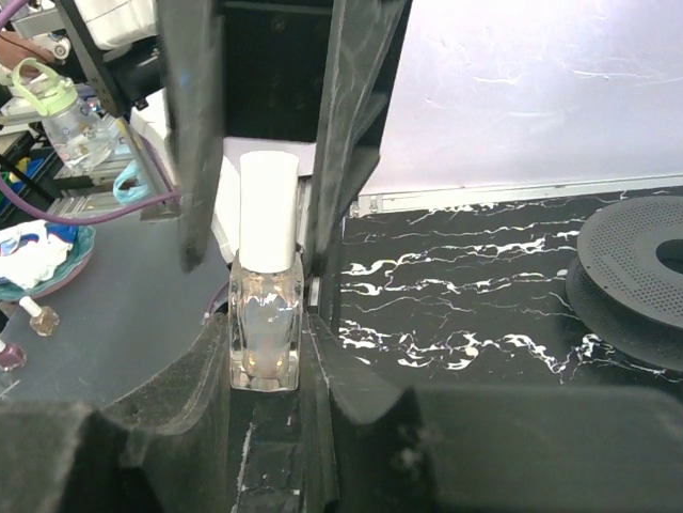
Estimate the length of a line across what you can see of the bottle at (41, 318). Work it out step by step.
Real span ~ 6.7 cm
Opposite edges: (22, 298), (53, 330)
Apparent span = sqrt((53 - 22)**2 + (330 - 298)**2) = 45 px
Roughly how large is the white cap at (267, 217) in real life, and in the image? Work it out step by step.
Real span ~ 3.2 cm
Opposite edges: (267, 273), (269, 151)
Apparent span = sqrt((269 - 267)**2 + (273 - 151)**2) = 122 px
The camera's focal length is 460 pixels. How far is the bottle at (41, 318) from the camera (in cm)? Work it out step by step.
Depth = focal length * real span / apparent span = 460 * 6.7 / 45 = 68.5 cm
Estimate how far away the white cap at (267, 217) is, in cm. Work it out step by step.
Depth = focal length * real span / apparent span = 460 * 3.2 / 122 = 12.1 cm
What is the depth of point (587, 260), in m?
0.497
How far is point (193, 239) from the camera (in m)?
0.127
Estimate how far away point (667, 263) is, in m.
0.499
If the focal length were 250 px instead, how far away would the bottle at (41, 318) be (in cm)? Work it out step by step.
Depth = focal length * real span / apparent span = 250 * 6.7 / 45 = 37.2 cm
